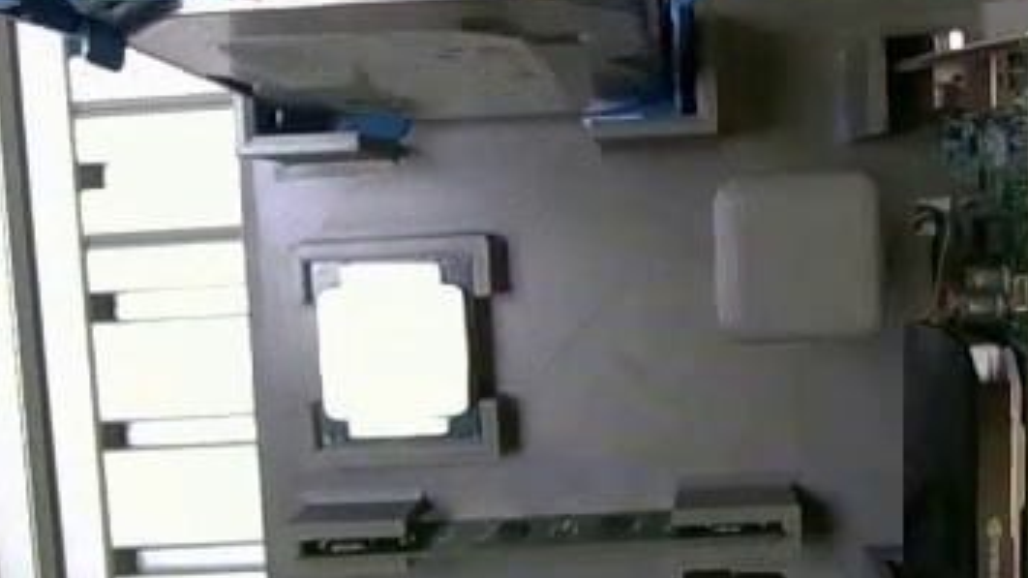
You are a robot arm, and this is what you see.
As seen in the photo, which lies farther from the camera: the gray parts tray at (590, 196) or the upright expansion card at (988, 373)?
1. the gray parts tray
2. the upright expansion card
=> 1. the gray parts tray
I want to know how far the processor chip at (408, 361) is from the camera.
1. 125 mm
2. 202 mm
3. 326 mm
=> 3. 326 mm
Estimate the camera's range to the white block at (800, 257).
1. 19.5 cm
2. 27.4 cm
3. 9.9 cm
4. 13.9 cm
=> 1. 19.5 cm
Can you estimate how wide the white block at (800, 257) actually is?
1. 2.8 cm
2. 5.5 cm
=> 1. 2.8 cm
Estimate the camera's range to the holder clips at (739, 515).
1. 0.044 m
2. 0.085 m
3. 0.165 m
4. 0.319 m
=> 4. 0.319 m
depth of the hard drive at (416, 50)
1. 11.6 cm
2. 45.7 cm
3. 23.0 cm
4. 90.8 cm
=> 3. 23.0 cm
